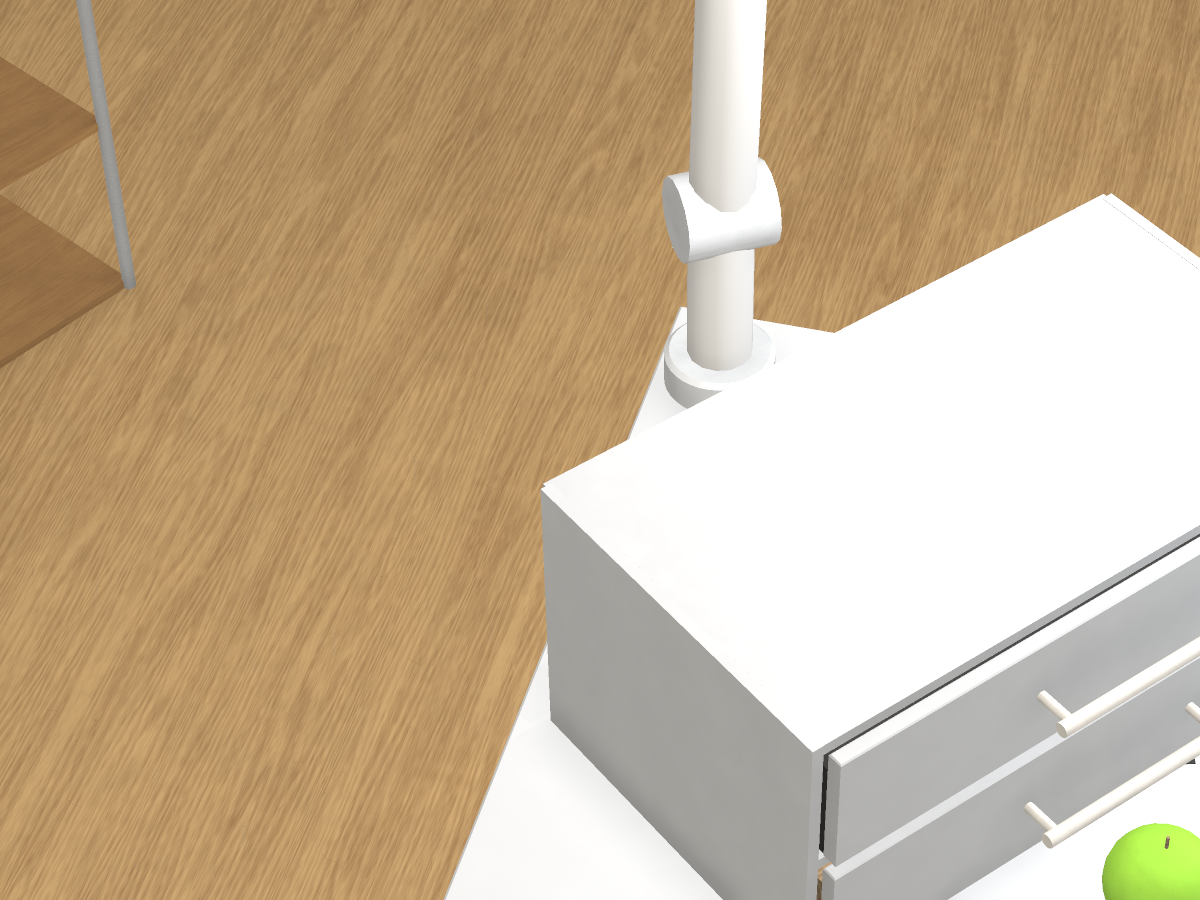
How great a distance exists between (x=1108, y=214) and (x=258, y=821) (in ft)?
4.16

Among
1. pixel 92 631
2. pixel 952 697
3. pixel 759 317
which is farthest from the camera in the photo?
pixel 759 317

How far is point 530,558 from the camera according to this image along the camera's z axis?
11.197ft

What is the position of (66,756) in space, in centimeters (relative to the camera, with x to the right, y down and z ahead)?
(-55.3, 31.8, 321.8)

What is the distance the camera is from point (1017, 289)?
220.3cm

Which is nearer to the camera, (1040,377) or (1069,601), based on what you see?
(1069,601)

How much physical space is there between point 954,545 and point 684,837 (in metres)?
0.28

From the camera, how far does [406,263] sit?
3779mm

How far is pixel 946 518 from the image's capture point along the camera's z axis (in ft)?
6.69

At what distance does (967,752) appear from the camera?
1.99 meters

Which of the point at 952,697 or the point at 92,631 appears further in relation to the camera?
the point at 92,631

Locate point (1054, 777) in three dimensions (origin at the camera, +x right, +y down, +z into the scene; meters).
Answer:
(0.305, 0.220, 2.082)

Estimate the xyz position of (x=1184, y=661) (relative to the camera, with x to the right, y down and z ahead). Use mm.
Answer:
(381, 138, 2022)

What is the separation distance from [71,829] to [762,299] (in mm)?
1086

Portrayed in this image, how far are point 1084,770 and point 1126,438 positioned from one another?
0.744 feet

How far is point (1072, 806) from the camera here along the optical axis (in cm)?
212.3

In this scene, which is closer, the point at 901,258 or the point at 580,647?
the point at 580,647

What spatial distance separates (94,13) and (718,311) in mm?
1988

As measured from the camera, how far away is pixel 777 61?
13.322ft

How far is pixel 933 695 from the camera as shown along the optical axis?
1942mm

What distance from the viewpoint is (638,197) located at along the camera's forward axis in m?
3.86

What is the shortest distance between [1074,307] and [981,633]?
325 millimetres

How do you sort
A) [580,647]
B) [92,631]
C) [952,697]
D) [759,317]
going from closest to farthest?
[952,697]
[580,647]
[92,631]
[759,317]
